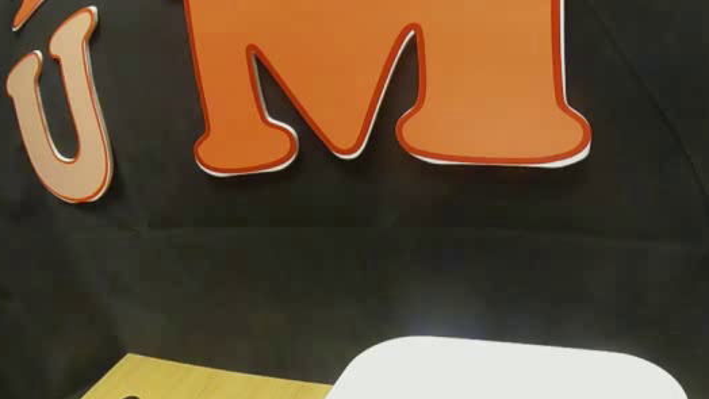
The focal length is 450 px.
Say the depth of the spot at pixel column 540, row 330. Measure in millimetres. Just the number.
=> 394
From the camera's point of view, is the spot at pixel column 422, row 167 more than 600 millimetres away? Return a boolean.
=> False
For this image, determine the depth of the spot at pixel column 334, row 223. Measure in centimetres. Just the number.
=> 40.9
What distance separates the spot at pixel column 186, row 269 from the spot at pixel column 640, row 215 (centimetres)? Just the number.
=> 51.6
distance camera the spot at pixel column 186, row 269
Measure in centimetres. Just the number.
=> 53.3
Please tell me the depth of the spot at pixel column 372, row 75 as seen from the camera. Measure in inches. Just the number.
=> 12.4
